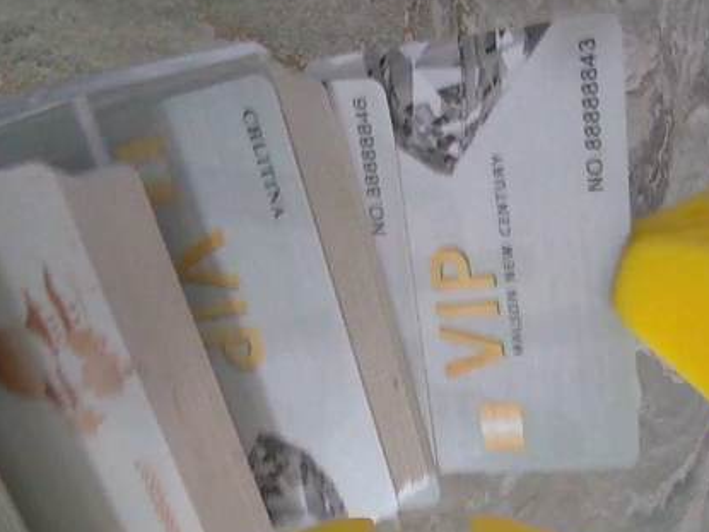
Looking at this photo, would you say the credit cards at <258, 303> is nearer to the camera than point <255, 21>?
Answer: Yes
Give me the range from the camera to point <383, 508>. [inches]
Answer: Its depth is about 5.2 in.
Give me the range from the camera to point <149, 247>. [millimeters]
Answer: I'd estimate 111 mm.
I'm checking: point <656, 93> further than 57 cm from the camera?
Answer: No
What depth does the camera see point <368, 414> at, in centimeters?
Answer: Around 12.7 cm.
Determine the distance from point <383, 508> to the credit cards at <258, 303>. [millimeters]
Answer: About 49 mm apart.
